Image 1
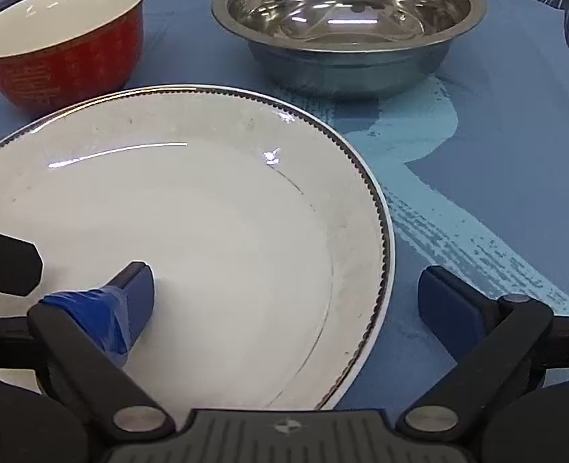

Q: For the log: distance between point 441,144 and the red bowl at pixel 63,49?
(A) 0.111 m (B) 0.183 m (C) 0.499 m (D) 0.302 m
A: (B)
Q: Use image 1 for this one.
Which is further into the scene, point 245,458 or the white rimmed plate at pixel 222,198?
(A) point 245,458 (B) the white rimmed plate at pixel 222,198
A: (B)
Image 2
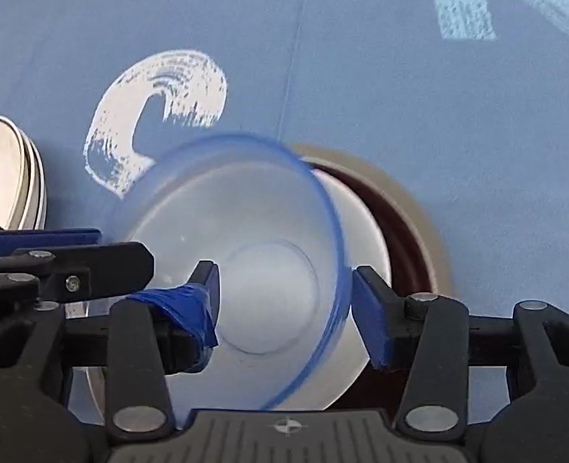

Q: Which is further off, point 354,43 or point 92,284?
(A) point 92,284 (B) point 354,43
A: (B)
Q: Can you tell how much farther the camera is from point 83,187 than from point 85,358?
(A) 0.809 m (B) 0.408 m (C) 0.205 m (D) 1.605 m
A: (C)
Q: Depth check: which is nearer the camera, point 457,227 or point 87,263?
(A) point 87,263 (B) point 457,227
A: (A)
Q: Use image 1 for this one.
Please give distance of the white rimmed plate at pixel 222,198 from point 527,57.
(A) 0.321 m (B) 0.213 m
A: (B)
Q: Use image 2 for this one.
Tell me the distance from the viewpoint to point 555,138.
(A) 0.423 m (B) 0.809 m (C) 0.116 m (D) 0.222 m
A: (D)
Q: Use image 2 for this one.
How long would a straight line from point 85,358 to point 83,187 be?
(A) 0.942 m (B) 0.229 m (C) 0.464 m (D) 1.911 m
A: (B)
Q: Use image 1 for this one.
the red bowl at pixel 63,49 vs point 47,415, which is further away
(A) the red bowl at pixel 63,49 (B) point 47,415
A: (A)
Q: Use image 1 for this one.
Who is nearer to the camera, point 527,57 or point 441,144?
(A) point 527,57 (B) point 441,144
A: (B)
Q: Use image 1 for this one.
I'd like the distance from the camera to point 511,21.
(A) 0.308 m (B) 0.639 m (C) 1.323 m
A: (A)
